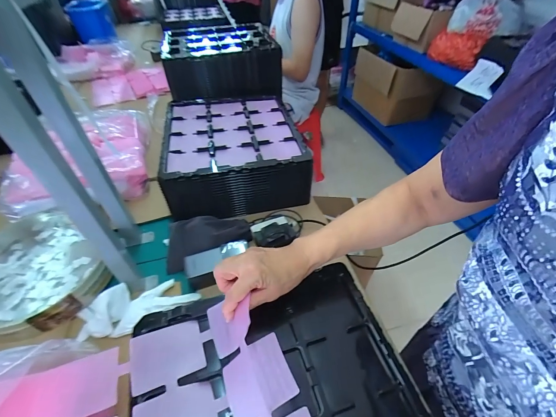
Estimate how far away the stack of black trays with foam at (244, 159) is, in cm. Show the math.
Endpoints: (159, 161), (312, 160)
Actual span ≈ 42.4 cm
Apparent span = √((312 − 159)² + (161 − 160)²) = 153 px
Focal length ≈ 280 px
Depth = focal length × actual span / apparent span = 280 × 42.4 / 153 = 77.6 cm
